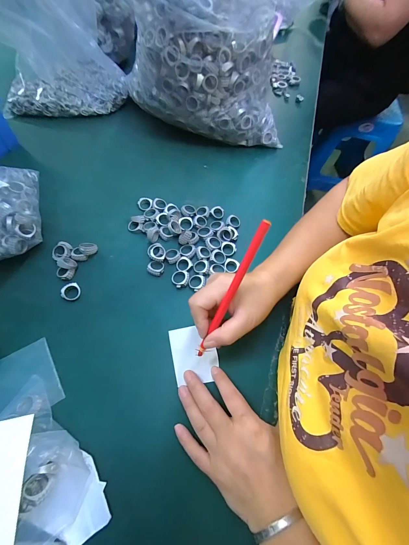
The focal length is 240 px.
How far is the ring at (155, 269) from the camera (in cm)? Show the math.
Edges: (146, 268), (164, 268)
Real span: about 2.6 cm
Span in pixels = 164 - 146 = 18 px
Distance from the camera = focal length * real span / span in pixels = 240 * 2.6 / 18 = 34.7 cm
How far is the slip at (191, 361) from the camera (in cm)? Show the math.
Edges: (194, 326), (203, 383)
Real span: about 7.4 cm
Span in pixels = sqrt((203 - 194)^2 + (383 - 326)^2) = 58 px
Distance from the camera = focal length * real span / span in pixels = 240 * 7.4 / 58 = 30.6 cm
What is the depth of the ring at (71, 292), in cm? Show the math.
Edges: (60, 291), (81, 292)
Real span: about 2.9 cm
Span in pixels = sqrt((81 - 60)^2 + (292 - 291)^2) = 21 px
Distance from the camera = focal length * real span / span in pixels = 240 * 2.9 / 21 = 33.1 cm
